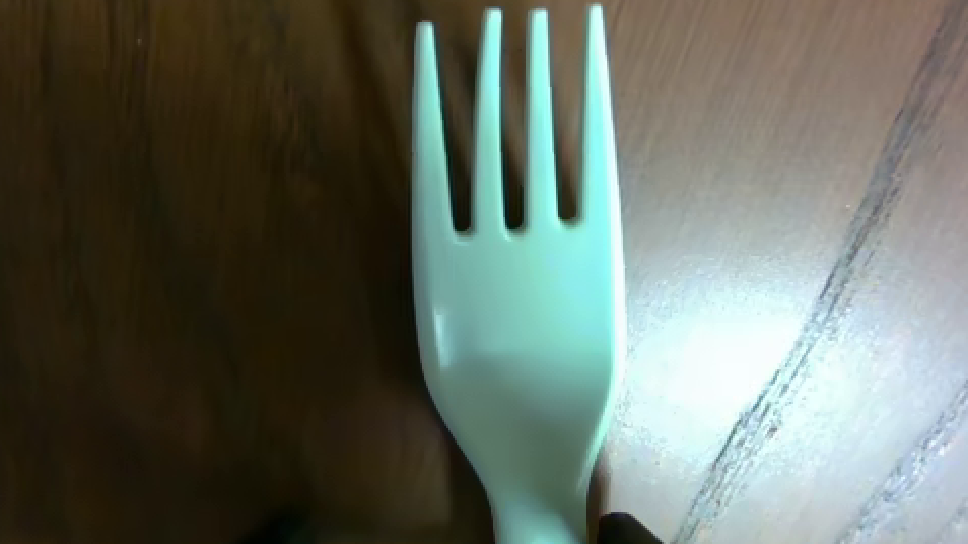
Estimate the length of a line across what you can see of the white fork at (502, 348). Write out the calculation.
Physical span ~ 2.5 cm
Opposite edges: (421, 351), (624, 345)
Apparent span = sqrt((624 - 421)**2 + (351 - 345)**2) = 203 px
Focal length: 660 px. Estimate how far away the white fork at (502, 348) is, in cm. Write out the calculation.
Distance from the camera = focal length * physical span / apparent span = 660 * 2.5 / 203 = 8.1 cm
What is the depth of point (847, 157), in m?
0.081
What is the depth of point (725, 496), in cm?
9.8
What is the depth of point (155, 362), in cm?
8.5
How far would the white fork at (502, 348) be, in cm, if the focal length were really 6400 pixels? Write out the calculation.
Distance from the camera = focal length * physical span / apparent span = 6400 * 2.5 / 203 = 78.8 cm
